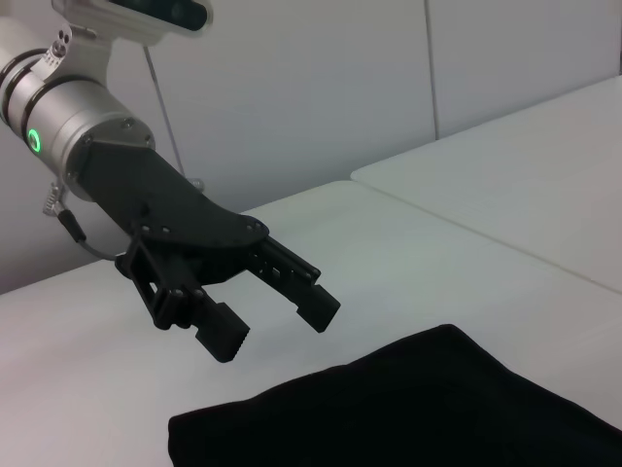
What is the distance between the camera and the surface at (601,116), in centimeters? 85.5 cm, roughly.
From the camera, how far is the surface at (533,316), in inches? The surface at (533,316) sits about 18.1 in away.
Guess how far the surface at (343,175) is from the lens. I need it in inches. The depth is 33.5 in.
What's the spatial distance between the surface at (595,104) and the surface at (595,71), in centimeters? About 12.7 cm, straight-line.
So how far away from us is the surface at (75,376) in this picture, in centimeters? Its depth is about 49.5 cm.
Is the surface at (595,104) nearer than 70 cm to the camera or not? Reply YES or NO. NO
